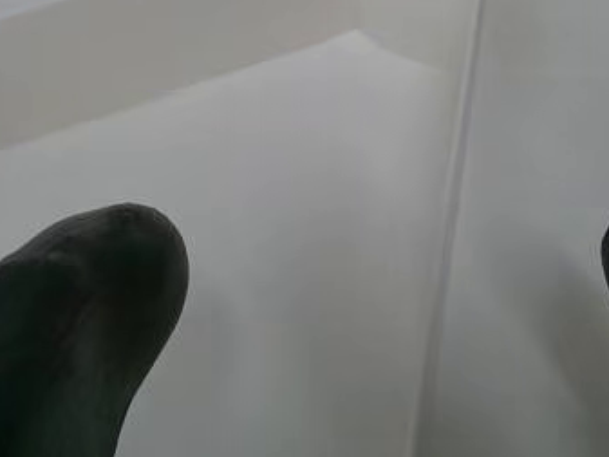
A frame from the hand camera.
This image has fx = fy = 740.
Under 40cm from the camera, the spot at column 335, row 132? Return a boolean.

true

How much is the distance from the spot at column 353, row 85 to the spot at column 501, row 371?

83mm

